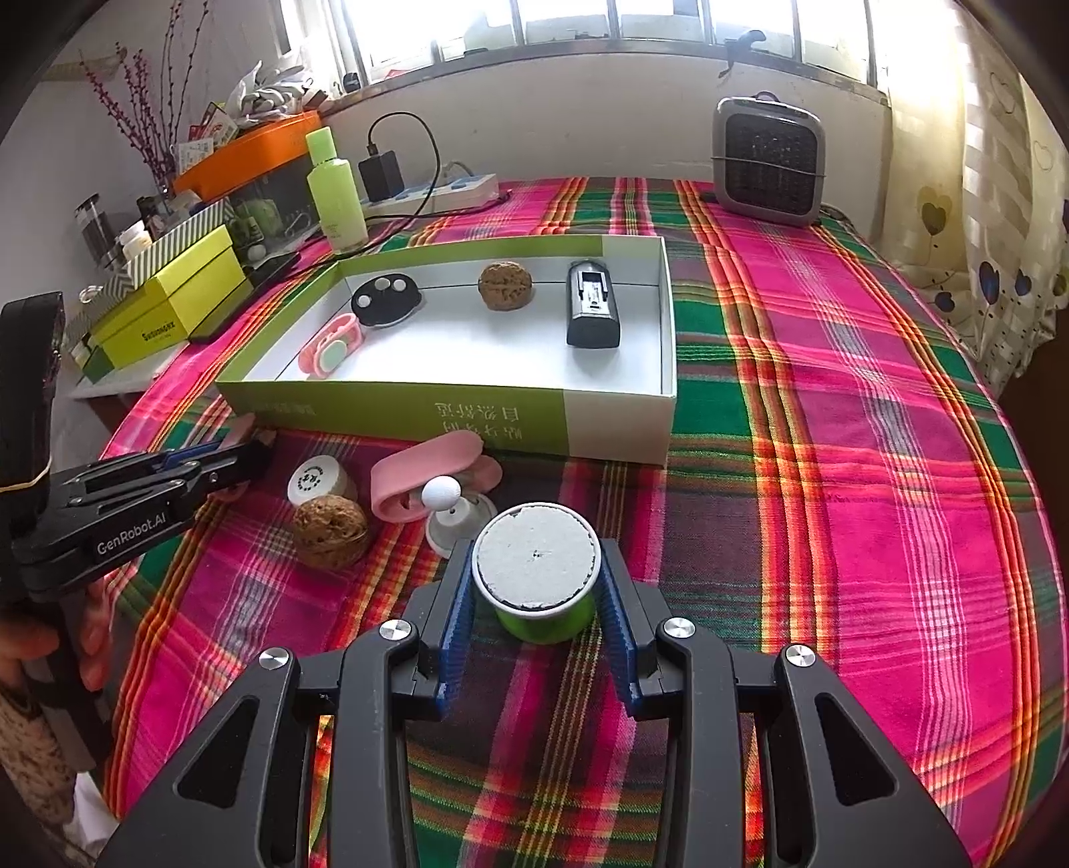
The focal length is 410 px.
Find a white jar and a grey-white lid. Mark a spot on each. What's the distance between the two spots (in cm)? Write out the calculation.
White jar: at (317, 477), depth ≈ 15.1 cm
Grey-white lid: at (534, 567), depth ≈ 10.5 cm
Difference across the image ≈ 9.0 cm
Depth difference = 15.1 - 10.5 = 4.6 cm
Straight-line distance = √(difference across the image² + depth difference²) = √(9.0² + 4.6²) = 10.1 cm
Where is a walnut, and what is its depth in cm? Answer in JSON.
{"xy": [331, 531], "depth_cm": 12.9}
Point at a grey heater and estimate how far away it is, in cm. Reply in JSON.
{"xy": [768, 160], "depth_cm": 27.2}
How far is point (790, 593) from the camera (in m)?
0.111
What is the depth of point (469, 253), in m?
0.250
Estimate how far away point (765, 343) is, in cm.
19.2
